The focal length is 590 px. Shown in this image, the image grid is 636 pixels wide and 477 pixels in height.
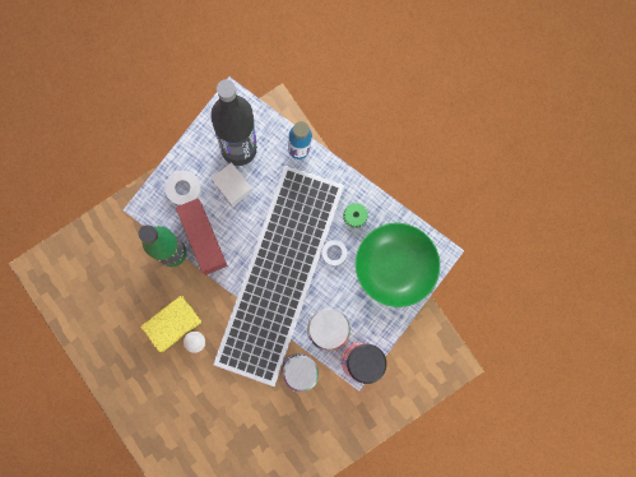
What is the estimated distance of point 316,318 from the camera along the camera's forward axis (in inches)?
45.68

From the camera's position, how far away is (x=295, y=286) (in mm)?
1189

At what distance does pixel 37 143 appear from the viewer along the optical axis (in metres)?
1.908

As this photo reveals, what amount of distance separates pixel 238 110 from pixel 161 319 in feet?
1.427

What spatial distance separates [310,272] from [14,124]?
1.299 meters

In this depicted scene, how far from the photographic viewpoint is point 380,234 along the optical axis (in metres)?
1.206

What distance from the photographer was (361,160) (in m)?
1.971

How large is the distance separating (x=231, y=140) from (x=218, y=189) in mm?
165

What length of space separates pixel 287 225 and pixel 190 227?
0.197 meters

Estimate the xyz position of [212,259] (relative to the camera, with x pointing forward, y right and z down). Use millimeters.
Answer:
(1139, -207, 41)

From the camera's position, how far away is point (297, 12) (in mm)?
2038

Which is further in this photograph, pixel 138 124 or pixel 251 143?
pixel 138 124

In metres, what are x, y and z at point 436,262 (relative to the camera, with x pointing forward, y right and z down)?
(1.192, 0.234, 0.048)

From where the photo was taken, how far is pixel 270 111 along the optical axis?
1258 mm

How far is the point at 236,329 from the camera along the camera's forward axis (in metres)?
1.164

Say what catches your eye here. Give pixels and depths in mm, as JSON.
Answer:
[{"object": "bottle", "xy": [162, 245], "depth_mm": 1027}, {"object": "can", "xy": [328, 329], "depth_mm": 1158}, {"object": "bowl", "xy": [398, 264], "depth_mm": 1220}]

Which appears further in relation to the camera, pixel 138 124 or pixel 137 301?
pixel 138 124
